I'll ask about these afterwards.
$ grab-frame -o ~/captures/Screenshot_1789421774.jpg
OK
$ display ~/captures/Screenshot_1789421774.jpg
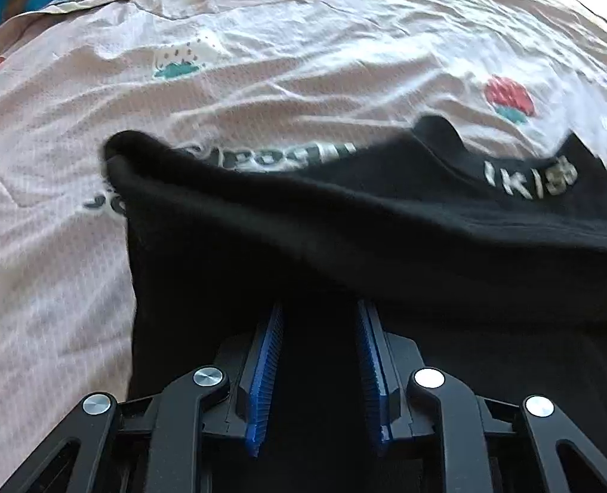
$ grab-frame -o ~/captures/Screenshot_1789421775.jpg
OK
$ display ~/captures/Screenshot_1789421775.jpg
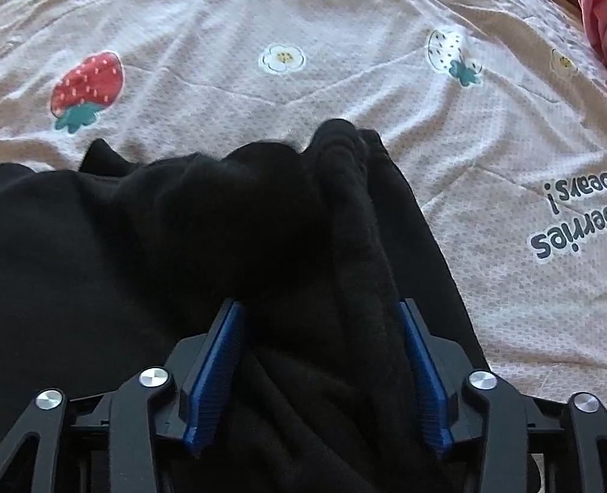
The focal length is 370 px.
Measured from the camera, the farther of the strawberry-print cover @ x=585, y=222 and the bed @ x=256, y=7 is the bed.
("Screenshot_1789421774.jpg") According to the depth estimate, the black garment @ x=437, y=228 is 5 in from the camera.
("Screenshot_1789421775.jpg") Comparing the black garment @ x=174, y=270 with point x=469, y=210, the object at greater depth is point x=469, y=210.
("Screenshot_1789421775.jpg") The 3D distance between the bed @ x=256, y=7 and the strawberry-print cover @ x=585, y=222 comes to 12 in.
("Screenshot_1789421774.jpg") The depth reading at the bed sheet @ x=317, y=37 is 12 in.
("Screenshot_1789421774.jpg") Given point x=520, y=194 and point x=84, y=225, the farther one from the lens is point x=520, y=194.
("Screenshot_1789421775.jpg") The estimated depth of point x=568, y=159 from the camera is 9 in.
